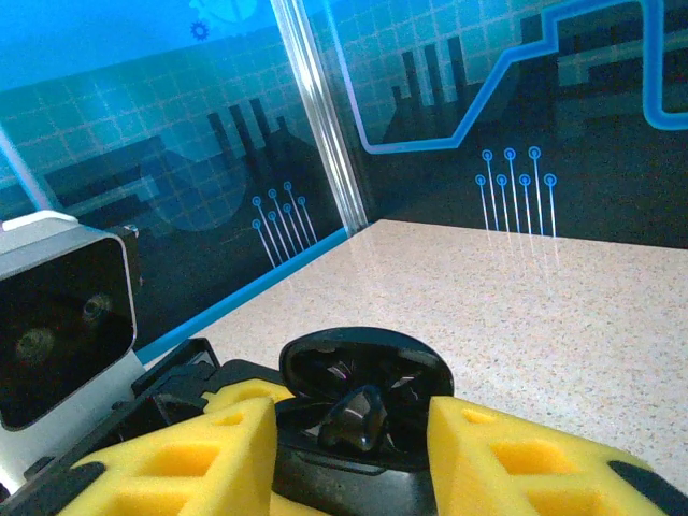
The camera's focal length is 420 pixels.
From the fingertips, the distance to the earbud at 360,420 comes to 0.2 centimetres.
